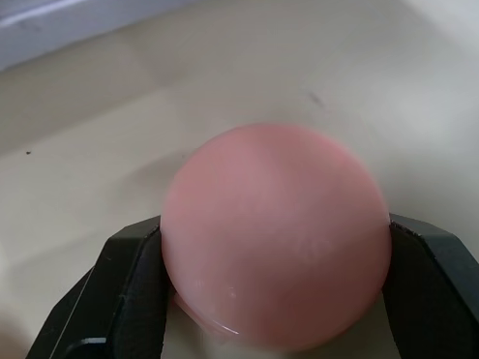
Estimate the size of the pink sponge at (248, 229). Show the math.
Real size ~ 5.4 cm
Endpoints: (163, 209), (388, 262)
Apparent size = sqrt((388 - 163)**2 + (262 - 209)**2) = 231 px
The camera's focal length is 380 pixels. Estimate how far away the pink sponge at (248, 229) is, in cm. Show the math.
Depth = focal length * real size / apparent size = 380 * 5.4 / 231 = 8.9 cm
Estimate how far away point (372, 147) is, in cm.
11.9
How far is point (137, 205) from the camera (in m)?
0.107
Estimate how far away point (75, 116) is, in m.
0.128
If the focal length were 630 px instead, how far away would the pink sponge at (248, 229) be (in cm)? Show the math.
Depth = focal length * real size / apparent size = 630 * 5.4 / 231 = 14.7 cm
